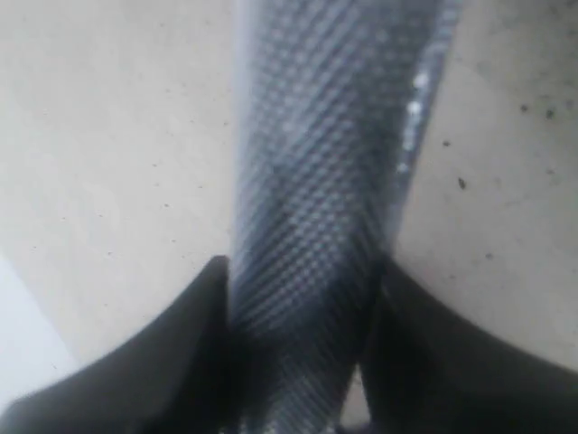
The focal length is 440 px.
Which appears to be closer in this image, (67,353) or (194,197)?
(194,197)

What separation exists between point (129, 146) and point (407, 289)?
5.03 inches

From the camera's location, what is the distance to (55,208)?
25.3cm

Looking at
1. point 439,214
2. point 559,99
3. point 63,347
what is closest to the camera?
point 559,99

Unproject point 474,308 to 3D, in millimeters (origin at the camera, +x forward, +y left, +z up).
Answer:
(107, -45, -27)

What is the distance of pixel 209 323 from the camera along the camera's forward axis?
0.085m

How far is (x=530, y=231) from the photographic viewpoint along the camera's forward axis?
9.2 centimetres

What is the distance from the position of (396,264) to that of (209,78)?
0.253ft

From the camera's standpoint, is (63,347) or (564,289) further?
(63,347)

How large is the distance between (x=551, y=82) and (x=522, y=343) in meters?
0.059

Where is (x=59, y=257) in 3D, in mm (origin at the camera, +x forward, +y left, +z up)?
(280, 142, -38)

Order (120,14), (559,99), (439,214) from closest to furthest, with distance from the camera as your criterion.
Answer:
(559,99), (439,214), (120,14)

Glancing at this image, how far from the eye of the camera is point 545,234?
0.091 m

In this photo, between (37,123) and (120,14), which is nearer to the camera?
(120,14)

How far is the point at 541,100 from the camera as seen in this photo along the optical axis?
0.271ft

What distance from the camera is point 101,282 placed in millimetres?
250

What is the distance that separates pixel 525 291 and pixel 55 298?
31.1cm

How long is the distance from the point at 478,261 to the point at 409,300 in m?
0.023

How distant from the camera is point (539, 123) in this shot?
0.084 meters

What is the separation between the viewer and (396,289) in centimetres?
9.6

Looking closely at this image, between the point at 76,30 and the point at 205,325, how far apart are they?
14.2 cm

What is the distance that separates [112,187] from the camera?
0.201 m

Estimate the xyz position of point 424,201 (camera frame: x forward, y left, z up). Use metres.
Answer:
(0.105, -0.032, -0.001)
